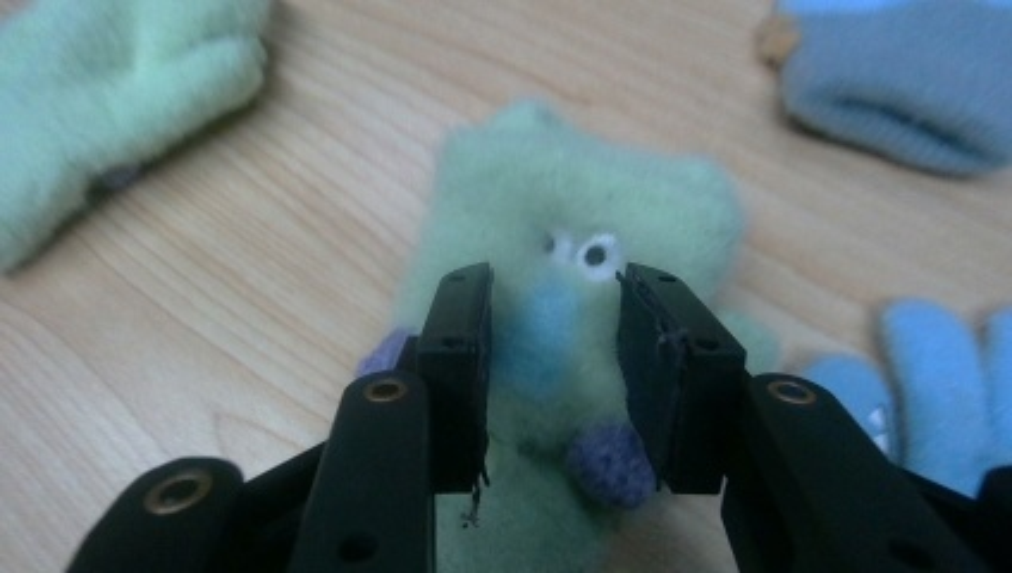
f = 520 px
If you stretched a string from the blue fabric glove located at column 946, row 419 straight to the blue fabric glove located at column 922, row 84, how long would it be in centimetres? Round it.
That's roughly 8 centimetres.
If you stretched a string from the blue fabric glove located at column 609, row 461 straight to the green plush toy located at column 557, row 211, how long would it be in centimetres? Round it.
Straight line: 5 centimetres.
